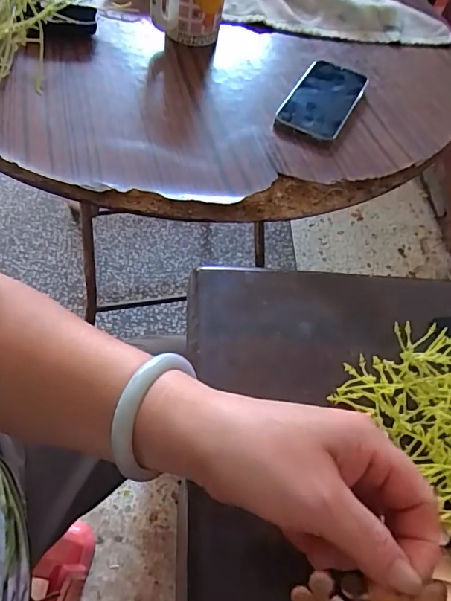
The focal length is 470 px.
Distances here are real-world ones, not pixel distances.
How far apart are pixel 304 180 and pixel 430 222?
1.296 meters

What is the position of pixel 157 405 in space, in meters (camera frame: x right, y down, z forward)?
(-0.037, 0.055, 0.251)

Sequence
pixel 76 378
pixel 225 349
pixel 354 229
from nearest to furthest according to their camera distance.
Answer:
pixel 76 378
pixel 225 349
pixel 354 229

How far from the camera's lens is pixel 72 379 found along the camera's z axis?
0.908 feet

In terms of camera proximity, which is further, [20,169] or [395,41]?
[395,41]

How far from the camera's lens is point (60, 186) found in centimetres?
47.9

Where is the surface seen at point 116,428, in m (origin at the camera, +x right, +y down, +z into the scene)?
(-0.060, 0.069, 0.258)

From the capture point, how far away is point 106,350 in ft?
0.929

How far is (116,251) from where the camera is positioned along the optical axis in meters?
1.385

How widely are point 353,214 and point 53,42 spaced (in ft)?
3.997

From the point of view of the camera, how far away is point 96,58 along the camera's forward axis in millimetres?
621

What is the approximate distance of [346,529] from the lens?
0.713 ft

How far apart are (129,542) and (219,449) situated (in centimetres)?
87.8

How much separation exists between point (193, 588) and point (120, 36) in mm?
691

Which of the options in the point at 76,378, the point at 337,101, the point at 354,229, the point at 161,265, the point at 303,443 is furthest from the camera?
the point at 354,229

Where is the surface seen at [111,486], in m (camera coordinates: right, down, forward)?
(-0.142, 0.226, 0.585)

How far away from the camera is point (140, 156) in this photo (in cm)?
51.7

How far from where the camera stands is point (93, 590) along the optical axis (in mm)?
924

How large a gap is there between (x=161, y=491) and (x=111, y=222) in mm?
786

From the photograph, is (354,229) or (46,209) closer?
(46,209)

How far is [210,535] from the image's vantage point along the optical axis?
0.984 feet

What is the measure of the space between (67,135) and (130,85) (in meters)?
0.120

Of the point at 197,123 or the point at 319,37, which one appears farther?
the point at 319,37
